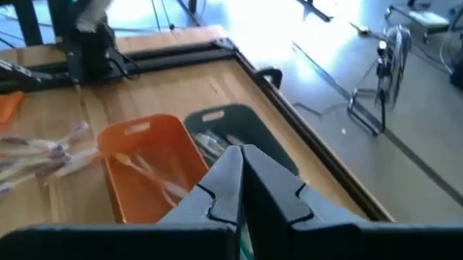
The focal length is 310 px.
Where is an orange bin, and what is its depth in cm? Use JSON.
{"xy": [152, 140], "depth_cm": 59.4}
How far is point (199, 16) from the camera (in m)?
2.904
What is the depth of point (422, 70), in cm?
269.2
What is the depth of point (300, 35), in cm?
290.6
